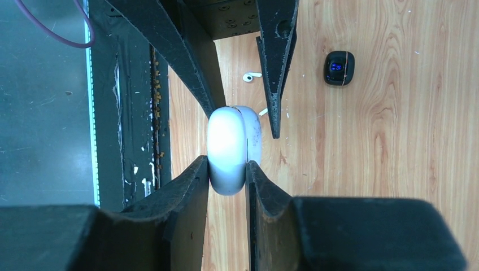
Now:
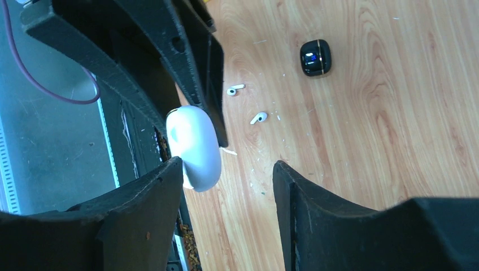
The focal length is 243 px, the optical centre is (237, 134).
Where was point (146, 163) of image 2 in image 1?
[134, 129]
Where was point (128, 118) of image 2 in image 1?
[121, 74]
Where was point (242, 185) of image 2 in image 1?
hidden
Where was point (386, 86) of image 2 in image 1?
[391, 111]
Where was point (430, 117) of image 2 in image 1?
[418, 147]
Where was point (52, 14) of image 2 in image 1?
moved
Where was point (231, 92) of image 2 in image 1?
[248, 78]
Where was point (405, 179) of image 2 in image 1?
[383, 195]
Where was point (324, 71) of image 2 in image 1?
[344, 83]
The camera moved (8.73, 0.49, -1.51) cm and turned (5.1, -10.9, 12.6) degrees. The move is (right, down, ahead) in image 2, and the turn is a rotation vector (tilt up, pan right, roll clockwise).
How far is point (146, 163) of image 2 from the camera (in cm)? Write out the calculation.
In image 1: (134, 129)
Lens distortion: small
Corrected for the turn = (134, 129) rotated by (-5.1, 10.9, -12.6) degrees = (188, 167)
Shift in x = 188 - 146 = 42 px
Pixels from centre = 188 - 237 = -49 px
Depth = (focal length * move right - pixels from centre * move ahead) / shift = (243 * 8.73 - (-49) * (-1.51)) / 42 = (2121.39 - 73.99) / 42 = 2047.4 / 42 = 48.7 cm
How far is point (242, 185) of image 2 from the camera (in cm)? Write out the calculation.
In image 1: hidden, so can't triangulate
Estimated depth ~ 43.2 cm
